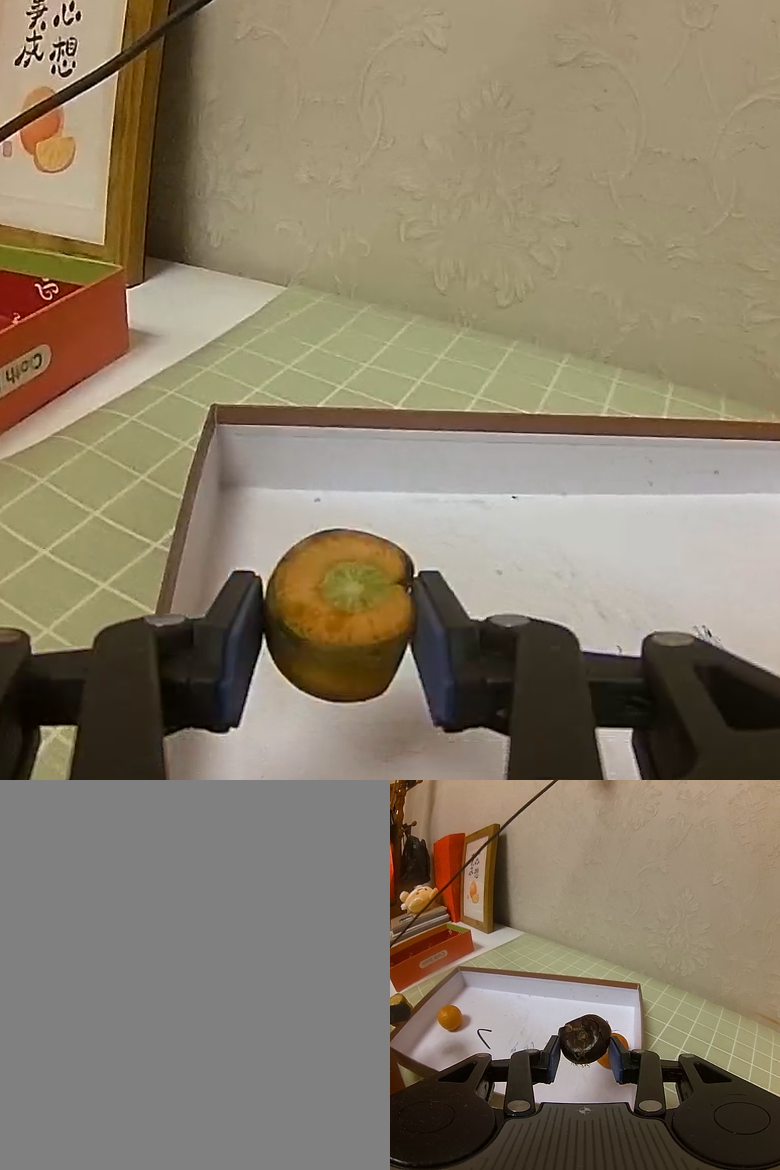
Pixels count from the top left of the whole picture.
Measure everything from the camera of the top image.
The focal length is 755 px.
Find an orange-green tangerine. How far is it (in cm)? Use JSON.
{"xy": [341, 613], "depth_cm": 14.0}
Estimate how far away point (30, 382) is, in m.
0.405
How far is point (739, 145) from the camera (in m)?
0.425
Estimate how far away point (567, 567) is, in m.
0.317
